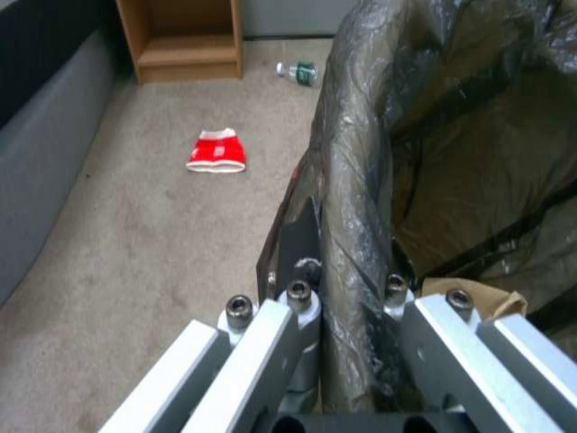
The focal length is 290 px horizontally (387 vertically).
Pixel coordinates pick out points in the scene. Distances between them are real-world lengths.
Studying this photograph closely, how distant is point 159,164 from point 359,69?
790 millimetres

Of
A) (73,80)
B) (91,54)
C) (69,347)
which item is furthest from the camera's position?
(91,54)

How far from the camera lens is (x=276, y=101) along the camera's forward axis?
1.015 m

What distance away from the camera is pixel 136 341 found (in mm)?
526

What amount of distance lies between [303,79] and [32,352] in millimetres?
922

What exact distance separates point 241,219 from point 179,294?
0.191 meters

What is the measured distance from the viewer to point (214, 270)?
1.985 ft

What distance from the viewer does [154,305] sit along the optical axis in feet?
1.854

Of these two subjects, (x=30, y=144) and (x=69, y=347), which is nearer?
(x=69, y=347)

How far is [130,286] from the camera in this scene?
0.589m

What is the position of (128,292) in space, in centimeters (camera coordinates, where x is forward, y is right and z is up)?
(58.1, -31.8, -10.5)

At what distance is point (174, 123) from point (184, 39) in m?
0.393

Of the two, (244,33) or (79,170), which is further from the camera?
(244,33)

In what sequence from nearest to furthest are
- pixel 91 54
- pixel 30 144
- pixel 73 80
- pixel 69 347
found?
pixel 69 347 → pixel 30 144 → pixel 73 80 → pixel 91 54

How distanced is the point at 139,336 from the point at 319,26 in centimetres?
119.9

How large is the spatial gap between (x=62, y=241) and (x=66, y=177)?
14.8 centimetres

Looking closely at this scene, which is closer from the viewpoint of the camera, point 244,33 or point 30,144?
point 30,144

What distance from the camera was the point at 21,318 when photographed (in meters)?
0.542

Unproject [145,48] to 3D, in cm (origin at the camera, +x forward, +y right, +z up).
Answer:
(112.6, -55.2, 49.8)

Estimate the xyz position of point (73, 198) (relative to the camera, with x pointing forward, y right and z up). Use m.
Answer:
(0.730, -0.539, 0.044)

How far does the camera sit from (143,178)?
0.781 m

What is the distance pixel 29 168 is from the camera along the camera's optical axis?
2.005ft

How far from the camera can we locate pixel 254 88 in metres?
1.070
